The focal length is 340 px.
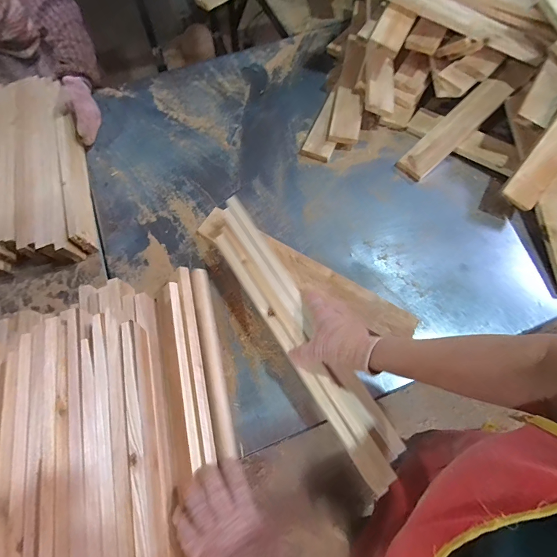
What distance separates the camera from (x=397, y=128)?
0.884 m

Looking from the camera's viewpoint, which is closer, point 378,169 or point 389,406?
point 378,169

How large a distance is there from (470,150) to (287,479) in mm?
1183

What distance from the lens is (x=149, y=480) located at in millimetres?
446

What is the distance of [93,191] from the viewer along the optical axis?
0.800 m

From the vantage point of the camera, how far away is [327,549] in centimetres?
111.5

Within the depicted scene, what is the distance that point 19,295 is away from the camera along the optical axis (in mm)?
712

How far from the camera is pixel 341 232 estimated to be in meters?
0.752

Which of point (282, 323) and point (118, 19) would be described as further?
point (118, 19)

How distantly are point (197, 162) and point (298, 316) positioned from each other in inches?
19.90

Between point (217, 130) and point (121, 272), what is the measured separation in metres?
0.450

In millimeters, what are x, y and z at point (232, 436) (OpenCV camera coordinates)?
(-73, 250, 533)

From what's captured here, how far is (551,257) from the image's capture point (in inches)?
27.69

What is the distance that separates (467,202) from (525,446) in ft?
2.268

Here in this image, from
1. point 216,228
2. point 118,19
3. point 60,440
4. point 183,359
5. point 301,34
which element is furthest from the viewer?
point 118,19

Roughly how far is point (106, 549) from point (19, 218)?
64.7 cm

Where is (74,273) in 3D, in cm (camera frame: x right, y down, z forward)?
(-44.2, -1.2, 72.7)

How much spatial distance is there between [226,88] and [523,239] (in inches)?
33.79

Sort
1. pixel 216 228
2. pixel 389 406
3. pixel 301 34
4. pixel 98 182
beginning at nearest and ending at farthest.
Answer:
1. pixel 216 228
2. pixel 98 182
3. pixel 301 34
4. pixel 389 406

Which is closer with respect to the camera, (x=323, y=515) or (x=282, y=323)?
(x=282, y=323)

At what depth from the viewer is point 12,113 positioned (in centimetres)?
82.4

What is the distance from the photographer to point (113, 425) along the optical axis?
1.510 ft

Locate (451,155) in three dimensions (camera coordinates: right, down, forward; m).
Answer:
(0.434, -0.308, 0.843)
